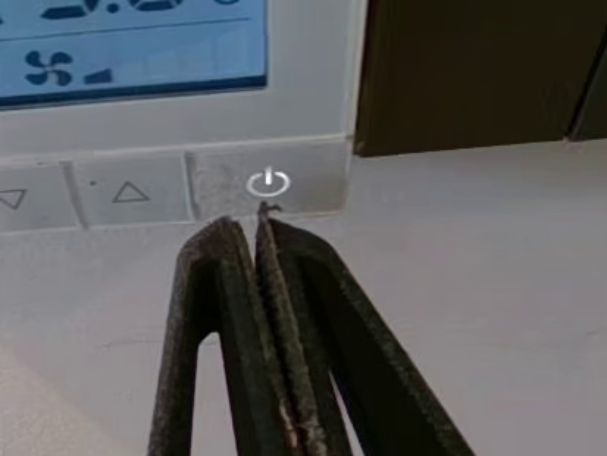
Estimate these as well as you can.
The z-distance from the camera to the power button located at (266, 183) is 0.133 meters.
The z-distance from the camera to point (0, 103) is 0.117 meters.
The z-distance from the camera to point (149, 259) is 0.177 meters.
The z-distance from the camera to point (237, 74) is 0.118 meters.
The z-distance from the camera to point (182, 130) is 0.125 meters.
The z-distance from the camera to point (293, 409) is 0.098 meters.
